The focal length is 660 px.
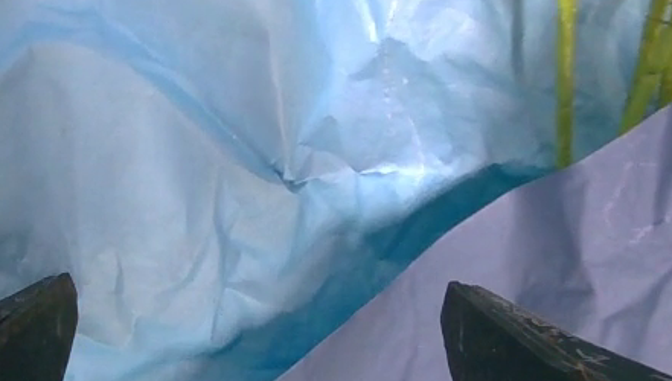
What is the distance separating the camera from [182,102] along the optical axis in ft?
0.565

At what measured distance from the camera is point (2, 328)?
0.104 meters

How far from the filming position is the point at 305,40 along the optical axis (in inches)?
7.26

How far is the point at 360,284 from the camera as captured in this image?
0.202m

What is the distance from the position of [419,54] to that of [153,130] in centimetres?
8.3

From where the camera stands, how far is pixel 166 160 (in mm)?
172

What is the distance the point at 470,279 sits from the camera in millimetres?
204

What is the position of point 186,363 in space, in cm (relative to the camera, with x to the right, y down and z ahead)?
(-4.3, 5.0, 18.2)

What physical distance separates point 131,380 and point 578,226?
138 mm

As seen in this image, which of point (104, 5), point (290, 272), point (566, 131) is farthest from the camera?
point (566, 131)

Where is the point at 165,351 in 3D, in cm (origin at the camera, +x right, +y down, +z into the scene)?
(-4.8, 4.5, 17.9)

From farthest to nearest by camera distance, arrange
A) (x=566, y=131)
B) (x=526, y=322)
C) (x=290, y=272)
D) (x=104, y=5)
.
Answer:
(x=566, y=131) → (x=290, y=272) → (x=104, y=5) → (x=526, y=322)

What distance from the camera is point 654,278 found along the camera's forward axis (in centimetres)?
21.0

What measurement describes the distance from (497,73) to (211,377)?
127mm

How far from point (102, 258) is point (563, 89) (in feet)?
0.492

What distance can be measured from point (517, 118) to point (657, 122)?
0.039 metres

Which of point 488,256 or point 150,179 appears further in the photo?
point 488,256

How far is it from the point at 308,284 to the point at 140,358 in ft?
0.174

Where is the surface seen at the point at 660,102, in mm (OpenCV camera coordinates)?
(102, -28, 220)

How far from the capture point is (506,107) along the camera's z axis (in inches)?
8.47

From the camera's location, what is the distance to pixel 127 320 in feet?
0.569

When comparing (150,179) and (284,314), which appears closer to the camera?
(150,179)

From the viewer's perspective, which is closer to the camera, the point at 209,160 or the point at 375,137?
the point at 209,160
